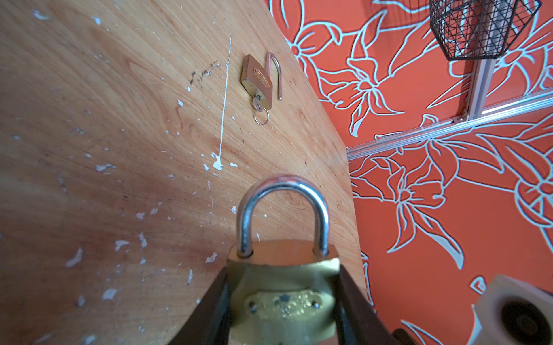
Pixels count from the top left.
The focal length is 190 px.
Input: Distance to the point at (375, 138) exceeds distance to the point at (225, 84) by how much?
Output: The gap is 20.7 inches.
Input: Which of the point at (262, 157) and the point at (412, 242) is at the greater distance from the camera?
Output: The point at (412, 242) is more distant.
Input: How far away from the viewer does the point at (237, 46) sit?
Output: I'd estimate 10.4 inches.
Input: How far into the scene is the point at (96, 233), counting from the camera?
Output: 4.0 inches.
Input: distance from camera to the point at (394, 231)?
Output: Close to 24.4 inches.
